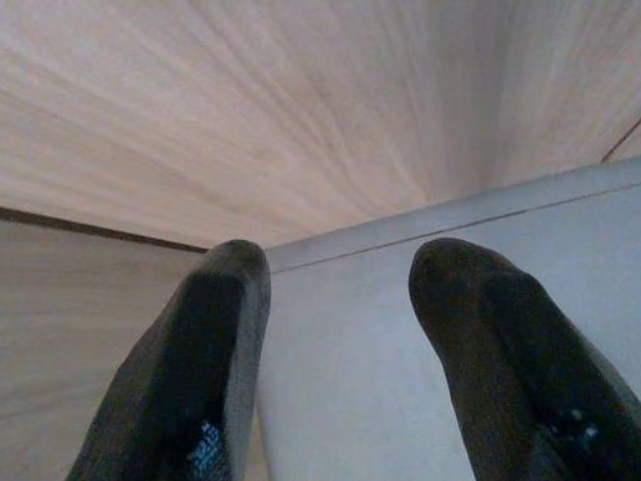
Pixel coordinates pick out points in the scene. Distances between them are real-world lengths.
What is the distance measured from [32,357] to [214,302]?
1.332 feet

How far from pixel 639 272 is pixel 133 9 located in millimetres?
662

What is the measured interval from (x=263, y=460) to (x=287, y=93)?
64.3 cm

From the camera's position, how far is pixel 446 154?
482mm

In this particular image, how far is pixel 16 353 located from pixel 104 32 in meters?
0.298

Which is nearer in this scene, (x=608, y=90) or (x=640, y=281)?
(x=608, y=90)

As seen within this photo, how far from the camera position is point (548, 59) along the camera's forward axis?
319 mm

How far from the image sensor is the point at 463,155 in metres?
0.493

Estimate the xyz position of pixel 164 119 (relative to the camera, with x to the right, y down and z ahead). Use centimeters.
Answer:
(-9.0, -7.0, 28.6)

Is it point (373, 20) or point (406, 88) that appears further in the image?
point (406, 88)

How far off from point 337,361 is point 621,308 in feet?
1.252

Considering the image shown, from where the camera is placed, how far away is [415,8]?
230mm

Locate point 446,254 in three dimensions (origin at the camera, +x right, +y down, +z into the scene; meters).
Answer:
(0.023, 0.002, 0.092)

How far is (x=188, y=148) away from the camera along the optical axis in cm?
33.4

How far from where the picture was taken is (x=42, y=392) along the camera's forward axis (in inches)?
16.05

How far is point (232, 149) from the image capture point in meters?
0.354

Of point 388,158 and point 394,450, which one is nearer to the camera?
point 388,158

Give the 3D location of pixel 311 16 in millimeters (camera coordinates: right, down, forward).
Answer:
(-4, -100, 219)

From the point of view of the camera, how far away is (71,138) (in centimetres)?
28.5

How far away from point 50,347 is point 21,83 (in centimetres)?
26.9

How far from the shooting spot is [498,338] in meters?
0.067

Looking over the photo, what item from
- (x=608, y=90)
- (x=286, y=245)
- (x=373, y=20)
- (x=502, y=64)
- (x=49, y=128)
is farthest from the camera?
(x=286, y=245)

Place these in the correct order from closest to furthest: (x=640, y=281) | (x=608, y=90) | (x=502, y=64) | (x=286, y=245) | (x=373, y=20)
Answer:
1. (x=373, y=20)
2. (x=502, y=64)
3. (x=608, y=90)
4. (x=640, y=281)
5. (x=286, y=245)
